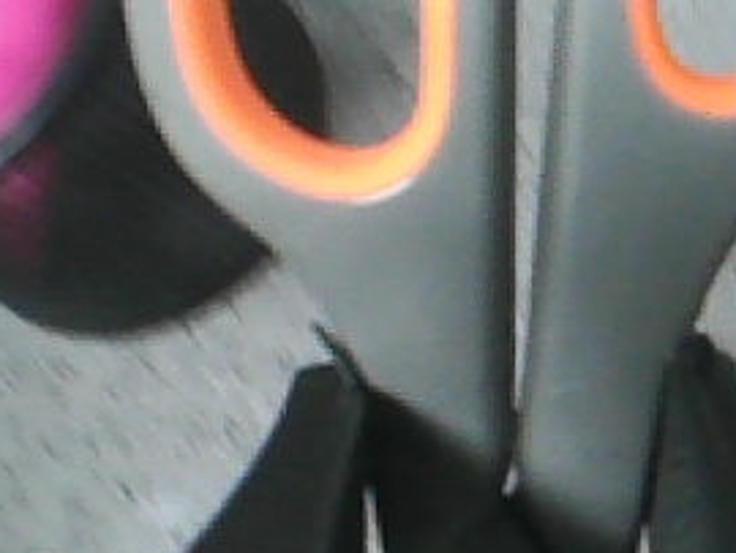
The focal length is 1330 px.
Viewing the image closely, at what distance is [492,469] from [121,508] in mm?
148

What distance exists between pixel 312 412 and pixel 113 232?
0.124m

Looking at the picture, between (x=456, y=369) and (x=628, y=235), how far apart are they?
0.019 metres

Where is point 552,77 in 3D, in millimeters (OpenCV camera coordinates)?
(16, -17, 112)

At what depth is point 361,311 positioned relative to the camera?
4.57 inches

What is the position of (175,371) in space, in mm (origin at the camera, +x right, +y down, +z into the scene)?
(-35, 17, 256)

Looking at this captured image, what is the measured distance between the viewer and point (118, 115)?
0.673 feet

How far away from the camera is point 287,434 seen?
0.103 metres

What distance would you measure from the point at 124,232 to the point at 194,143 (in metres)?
0.114

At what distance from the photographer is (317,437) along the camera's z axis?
4.02 inches

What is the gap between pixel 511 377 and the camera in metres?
0.118

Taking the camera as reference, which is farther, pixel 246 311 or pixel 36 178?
pixel 246 311

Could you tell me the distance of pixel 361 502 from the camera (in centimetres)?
9.9

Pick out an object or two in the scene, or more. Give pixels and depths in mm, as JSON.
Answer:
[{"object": "scissors", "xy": [565, 80], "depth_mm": 110}]

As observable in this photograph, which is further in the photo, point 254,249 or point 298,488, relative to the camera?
point 254,249

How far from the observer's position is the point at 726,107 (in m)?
0.110

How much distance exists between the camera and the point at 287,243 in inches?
4.55

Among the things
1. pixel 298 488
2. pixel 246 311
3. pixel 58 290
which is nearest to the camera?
pixel 298 488
